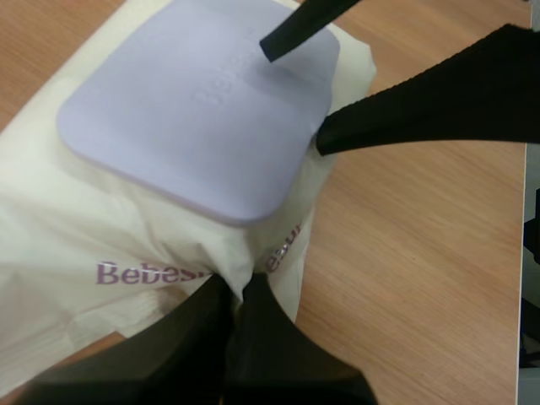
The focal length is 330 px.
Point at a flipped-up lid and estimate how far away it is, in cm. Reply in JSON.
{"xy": [186, 111], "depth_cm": 10.7}
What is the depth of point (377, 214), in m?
0.214
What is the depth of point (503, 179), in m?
0.266
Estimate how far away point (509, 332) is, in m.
0.199
